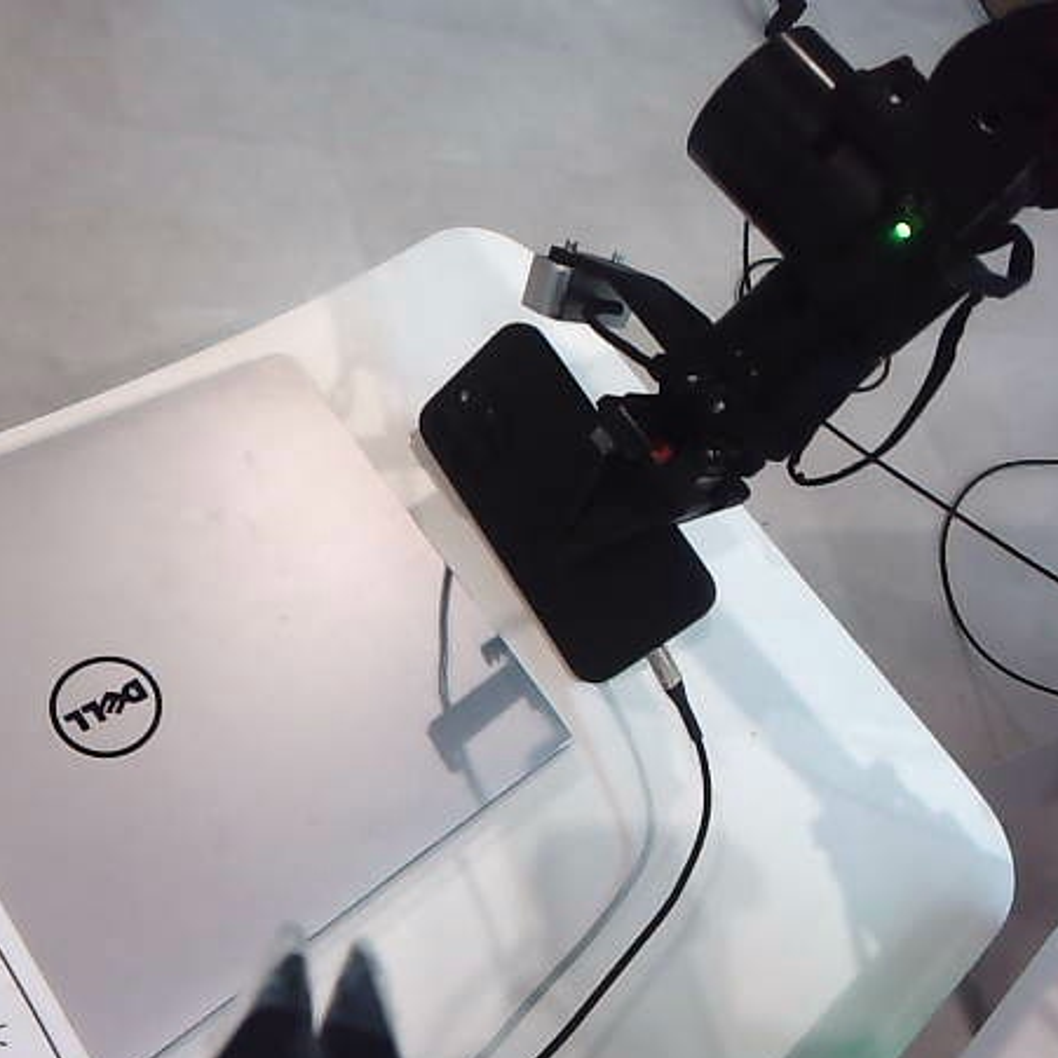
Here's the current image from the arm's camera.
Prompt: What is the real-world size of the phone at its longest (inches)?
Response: About 6.4 inches.

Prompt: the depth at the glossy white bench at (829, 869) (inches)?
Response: About 19.7 inches.

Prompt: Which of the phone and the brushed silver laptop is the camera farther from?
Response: The phone.

